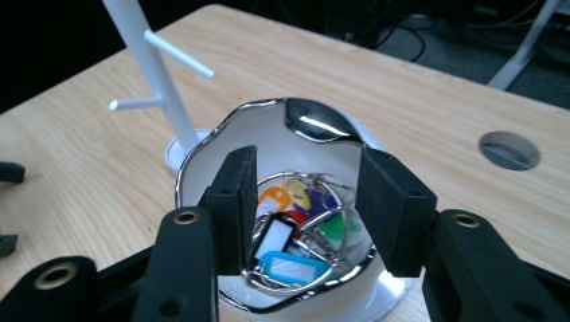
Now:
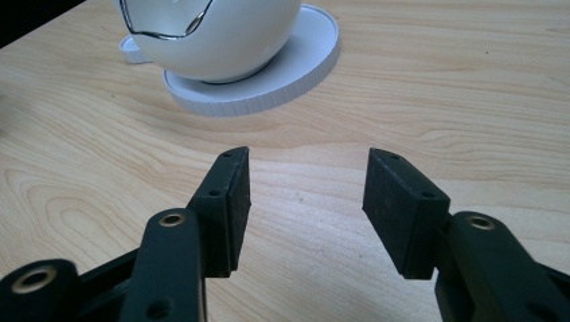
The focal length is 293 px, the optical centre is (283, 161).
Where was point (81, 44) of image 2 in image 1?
[126, 115]
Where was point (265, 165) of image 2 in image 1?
out of view
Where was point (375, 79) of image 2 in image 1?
out of view
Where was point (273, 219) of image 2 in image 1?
out of view
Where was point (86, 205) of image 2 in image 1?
out of view
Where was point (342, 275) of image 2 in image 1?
out of view
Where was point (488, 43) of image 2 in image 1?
out of view
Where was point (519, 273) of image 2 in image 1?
on the gripper
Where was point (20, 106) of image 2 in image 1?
[53, 201]
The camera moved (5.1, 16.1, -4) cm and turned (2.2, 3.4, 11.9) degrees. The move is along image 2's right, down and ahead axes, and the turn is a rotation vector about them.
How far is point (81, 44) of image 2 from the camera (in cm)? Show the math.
In image 1: (126, 115)
Lens distortion: small
With the camera's turn undone = (126, 115) rotated by (-2.2, -3.4, -11.9) degrees = (98, 161)
Disparity in y = 161 - 44 = 117 px
Pixels from centre = 161 - 161 = 0 px
Depth = (focal length * move down - pixels from centre * move ahead) / disparity = (293 * 16.1 - 0 * (-4)) / 117 = (4717.3 - 0) / 117 = 4717.3 / 117 = 40.3 cm
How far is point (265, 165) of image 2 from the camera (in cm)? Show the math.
In image 1: out of view, so can't triangulate
Depth ~ 19.5 cm
